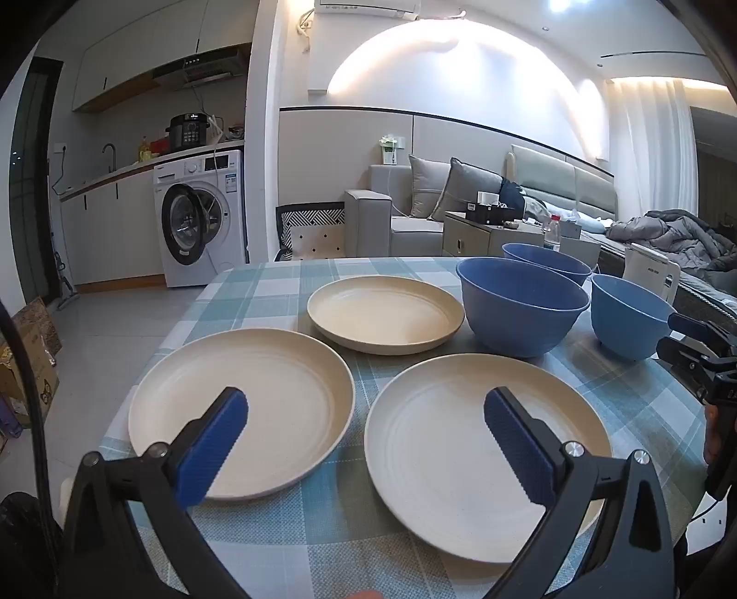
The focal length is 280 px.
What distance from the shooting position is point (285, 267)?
573 millimetres

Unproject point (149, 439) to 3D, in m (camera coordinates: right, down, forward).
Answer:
(-0.171, 0.105, 0.155)

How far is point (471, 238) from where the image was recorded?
1.058m

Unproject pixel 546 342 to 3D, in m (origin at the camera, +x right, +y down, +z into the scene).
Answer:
(0.184, 0.037, 0.246)

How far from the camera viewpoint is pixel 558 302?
310 mm

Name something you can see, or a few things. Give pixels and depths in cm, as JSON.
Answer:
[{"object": "teal-and-white checked cloth", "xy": [286, 529], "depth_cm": 12.7}, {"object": "darker blue bowl", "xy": [520, 308], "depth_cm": 22.8}]

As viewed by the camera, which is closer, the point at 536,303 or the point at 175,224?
the point at 536,303

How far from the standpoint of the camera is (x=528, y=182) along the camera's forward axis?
6.795 feet

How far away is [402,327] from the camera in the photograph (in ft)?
1.162

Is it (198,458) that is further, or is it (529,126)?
(529,126)

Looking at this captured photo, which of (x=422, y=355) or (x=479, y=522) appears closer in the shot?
(x=479, y=522)

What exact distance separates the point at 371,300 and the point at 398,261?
23.7 cm

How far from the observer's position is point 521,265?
354 millimetres

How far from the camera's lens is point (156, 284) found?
1657mm

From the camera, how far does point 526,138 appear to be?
2.031 meters

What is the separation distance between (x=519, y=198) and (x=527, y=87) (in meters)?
1.593

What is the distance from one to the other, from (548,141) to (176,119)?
3.226 meters

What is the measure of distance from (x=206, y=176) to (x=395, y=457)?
1.731 meters
